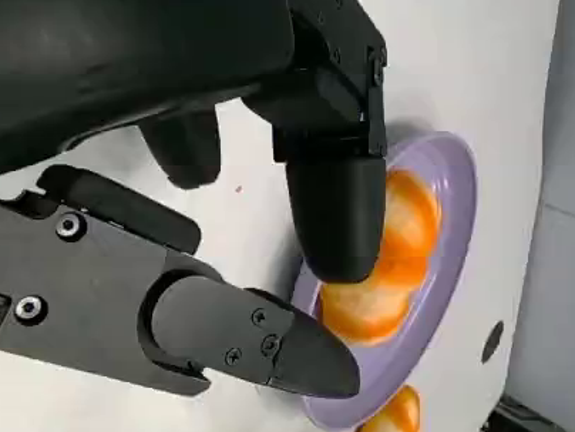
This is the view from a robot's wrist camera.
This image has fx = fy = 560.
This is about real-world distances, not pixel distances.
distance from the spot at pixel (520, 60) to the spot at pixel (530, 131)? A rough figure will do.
0.10 metres.

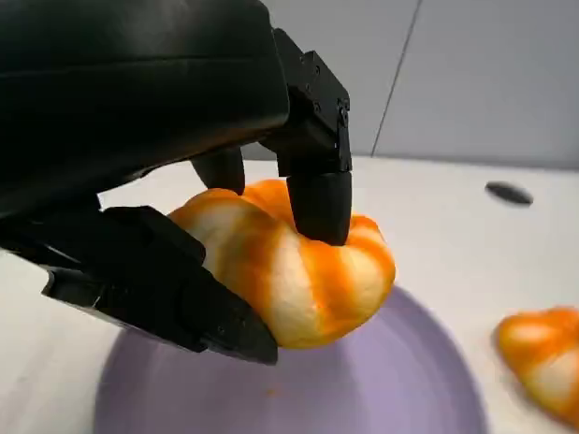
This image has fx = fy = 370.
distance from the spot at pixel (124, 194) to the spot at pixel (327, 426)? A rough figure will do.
0.26 metres.

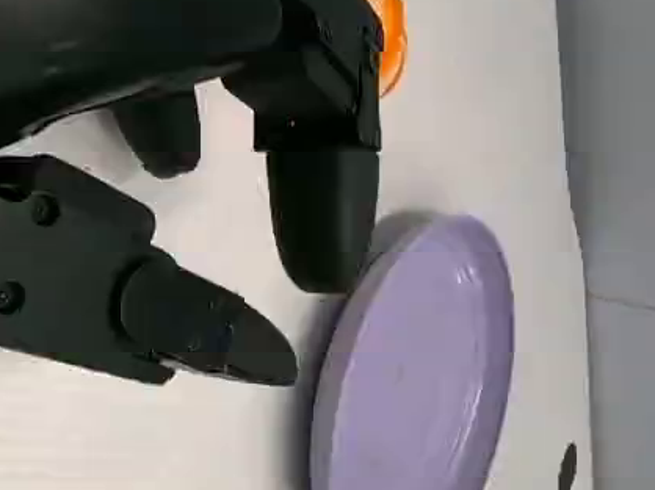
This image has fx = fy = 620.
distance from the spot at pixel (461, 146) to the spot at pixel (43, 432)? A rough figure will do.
0.26 metres.

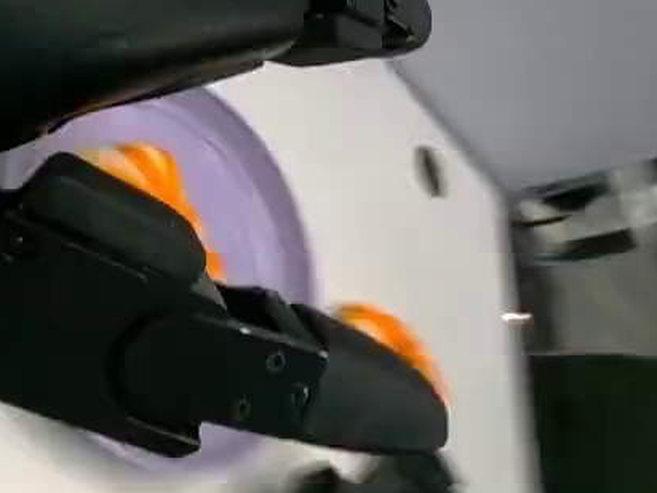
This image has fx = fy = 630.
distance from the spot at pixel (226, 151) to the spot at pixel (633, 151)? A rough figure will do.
0.50 metres.

